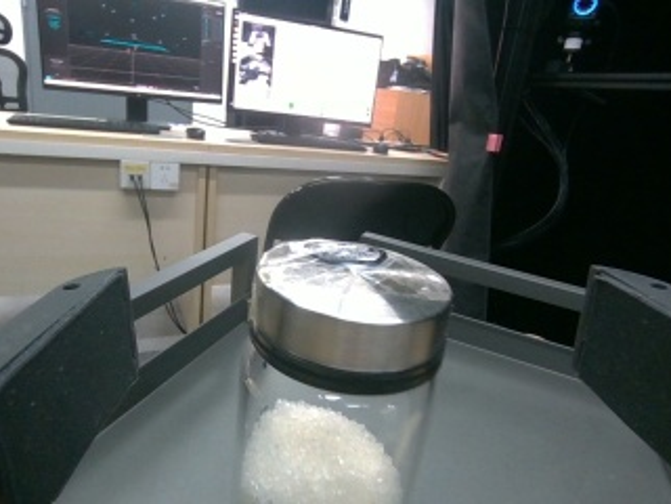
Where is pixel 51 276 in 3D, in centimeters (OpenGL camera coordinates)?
(-89.4, -7.6, -137.8)

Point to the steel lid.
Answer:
(347, 305)

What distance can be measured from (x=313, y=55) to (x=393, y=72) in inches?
25.31

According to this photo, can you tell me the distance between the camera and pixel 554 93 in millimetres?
1434

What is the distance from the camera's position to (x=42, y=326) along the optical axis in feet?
0.220

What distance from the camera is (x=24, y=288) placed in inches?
53.27

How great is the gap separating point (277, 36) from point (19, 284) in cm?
124.5

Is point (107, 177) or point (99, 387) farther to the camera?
point (107, 177)

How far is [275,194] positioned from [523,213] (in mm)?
848

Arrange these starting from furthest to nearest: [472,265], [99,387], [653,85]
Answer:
[653,85] → [472,265] → [99,387]

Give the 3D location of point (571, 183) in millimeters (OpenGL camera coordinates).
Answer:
(744, 216, -1484)

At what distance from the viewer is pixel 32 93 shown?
204.4 centimetres

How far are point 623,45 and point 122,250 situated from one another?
5.293 ft

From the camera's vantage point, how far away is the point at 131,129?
1.500 metres

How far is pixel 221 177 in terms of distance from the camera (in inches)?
60.08

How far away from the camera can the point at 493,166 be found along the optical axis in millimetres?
1523

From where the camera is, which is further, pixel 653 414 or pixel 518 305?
pixel 518 305

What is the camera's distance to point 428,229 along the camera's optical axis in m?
1.121
